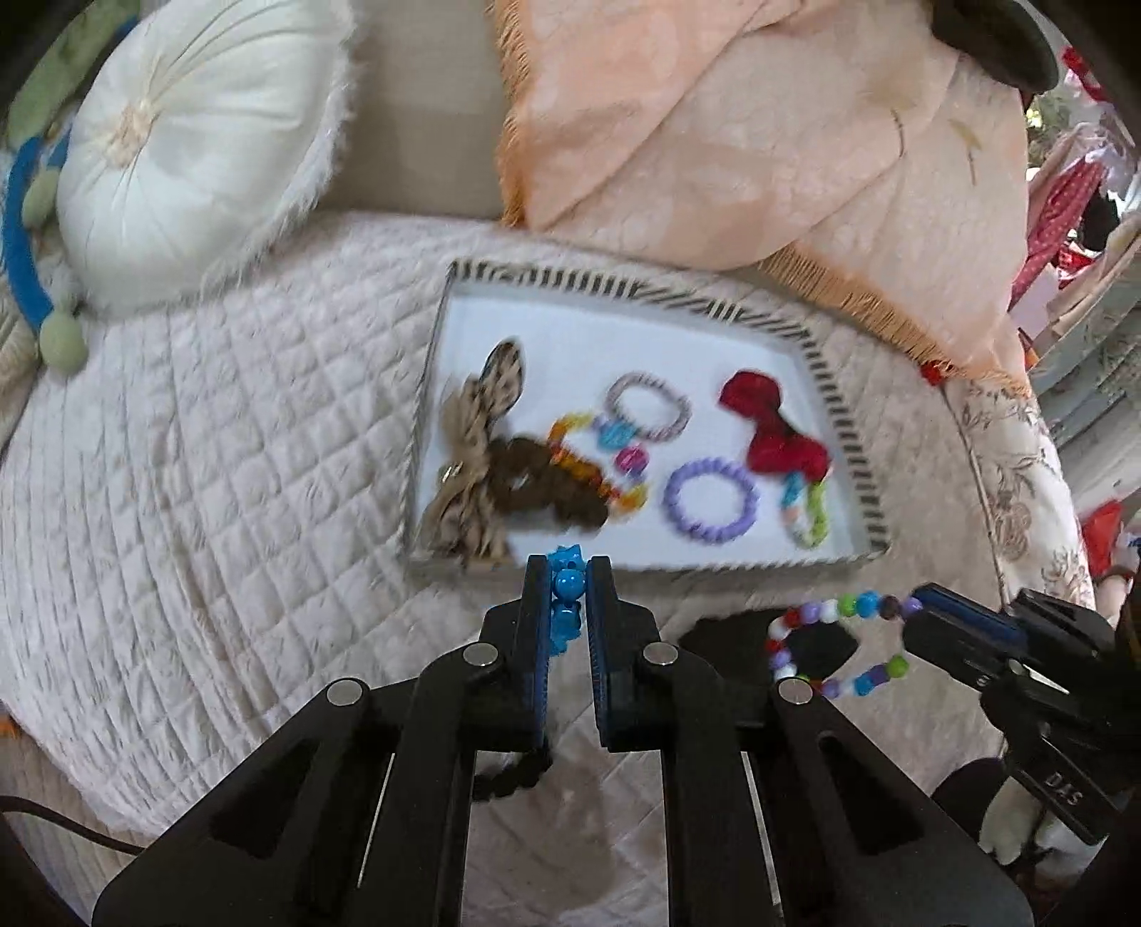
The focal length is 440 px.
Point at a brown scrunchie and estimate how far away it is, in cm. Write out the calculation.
Pixel: (525, 480)
Opposite edges: (488, 470), (594, 490)
Apparent size = sqrt((594 - 488)^2 + (490 - 470)^2) = 108 px
Physical size: about 6.0 cm
Distance from the camera = focal length * physical size / apparent size = 440 * 6.0 / 108 = 24.4 cm
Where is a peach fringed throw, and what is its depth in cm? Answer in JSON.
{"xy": [818, 142], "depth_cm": 28.4}
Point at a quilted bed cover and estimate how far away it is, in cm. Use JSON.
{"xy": [200, 500], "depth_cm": 20.8}
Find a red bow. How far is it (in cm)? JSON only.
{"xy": [778, 448], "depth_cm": 29.8}
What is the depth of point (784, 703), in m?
0.061
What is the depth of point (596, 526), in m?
0.248
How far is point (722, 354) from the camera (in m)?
0.358
